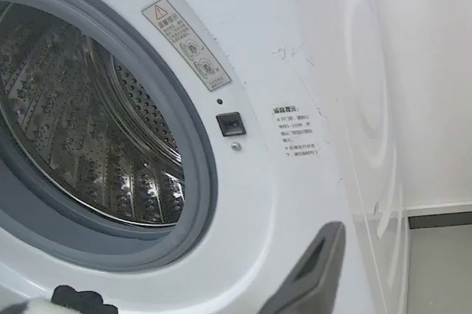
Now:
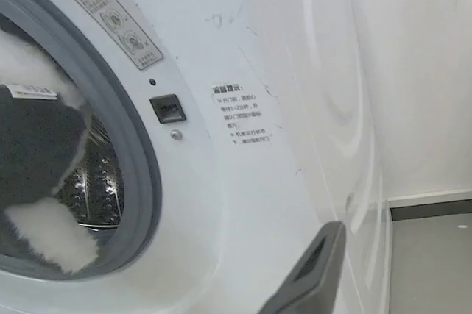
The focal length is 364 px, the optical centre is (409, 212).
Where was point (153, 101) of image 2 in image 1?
[219, 117]
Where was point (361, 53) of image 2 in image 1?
[387, 71]
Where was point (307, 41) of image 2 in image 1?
[347, 66]
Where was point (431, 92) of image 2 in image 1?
[450, 108]
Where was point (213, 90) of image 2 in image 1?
[274, 110]
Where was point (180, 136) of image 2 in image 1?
[239, 147]
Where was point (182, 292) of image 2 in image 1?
[226, 286]
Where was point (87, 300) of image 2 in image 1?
[138, 291]
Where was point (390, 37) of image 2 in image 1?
[414, 58]
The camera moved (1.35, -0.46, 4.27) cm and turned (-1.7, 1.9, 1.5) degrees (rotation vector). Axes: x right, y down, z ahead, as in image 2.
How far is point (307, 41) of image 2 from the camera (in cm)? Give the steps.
Same point in image 1: (347, 66)
Lens distortion: small
Corrected for the turn = (347, 66) rotated by (1.7, -1.9, -1.5) degrees = (330, 54)
Parallax in x = 330 - 307 = 23 px
Pixels from centre = 330 - 409 = -79 px
Depth = (focal length * move right - pixels from centre * move ahead) / parallax = (364 * 1.35 - (-79) * 4.27) / 23 = (491.4 - (-337.33)) / 23 = 828.73 / 23 = 36.0 cm
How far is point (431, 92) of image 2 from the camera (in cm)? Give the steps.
Same point in image 1: (450, 108)
Lens distortion: small
Corrected for the turn = (450, 108) rotated by (1.7, -1.9, -1.5) degrees = (435, 96)
Parallax in x = 435 - 431 = 4 px, too small to triangulate
Estimated depth ≈ 77.4 cm
